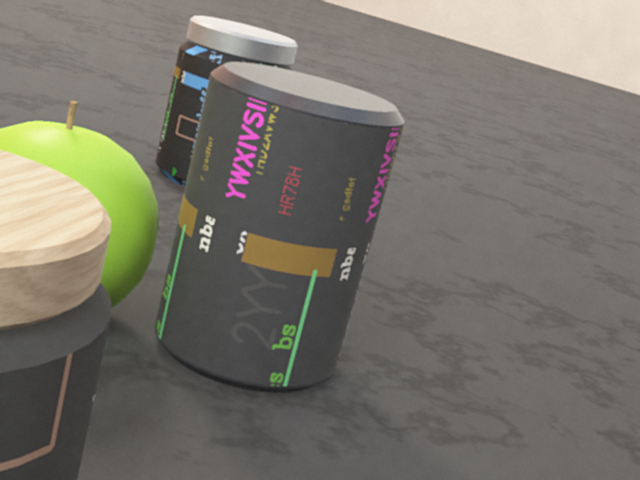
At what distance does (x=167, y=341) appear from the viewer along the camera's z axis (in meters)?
0.37

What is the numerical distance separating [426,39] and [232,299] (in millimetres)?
2536

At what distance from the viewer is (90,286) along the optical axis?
0.623 ft

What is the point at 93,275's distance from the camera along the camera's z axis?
190 mm

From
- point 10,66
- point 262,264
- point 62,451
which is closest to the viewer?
point 62,451

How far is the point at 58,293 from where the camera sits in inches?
7.00

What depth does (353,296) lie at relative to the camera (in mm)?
376

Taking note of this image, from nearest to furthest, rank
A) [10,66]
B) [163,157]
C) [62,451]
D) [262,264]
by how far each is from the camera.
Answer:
[62,451] → [262,264] → [163,157] → [10,66]

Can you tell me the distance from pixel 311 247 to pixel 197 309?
0.05m

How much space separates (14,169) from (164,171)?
0.41m

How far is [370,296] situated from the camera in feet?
1.65

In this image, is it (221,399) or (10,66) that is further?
(10,66)

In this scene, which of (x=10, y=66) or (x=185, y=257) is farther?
(x=10, y=66)

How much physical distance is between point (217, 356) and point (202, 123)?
0.278 feet

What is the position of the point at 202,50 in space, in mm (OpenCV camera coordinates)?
(-71, -114, 594)

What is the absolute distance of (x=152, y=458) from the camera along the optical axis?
0.30 m

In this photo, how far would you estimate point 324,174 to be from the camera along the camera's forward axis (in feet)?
1.11

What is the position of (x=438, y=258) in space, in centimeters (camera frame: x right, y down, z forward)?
(7.3, 1.1, 60.6)

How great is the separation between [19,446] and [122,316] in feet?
0.73

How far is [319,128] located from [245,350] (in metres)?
0.09

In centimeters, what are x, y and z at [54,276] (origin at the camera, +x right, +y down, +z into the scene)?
(-4.7, 0.6, 17.5)

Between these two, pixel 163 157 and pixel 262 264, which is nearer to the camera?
pixel 262 264

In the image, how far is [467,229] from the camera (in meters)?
0.70
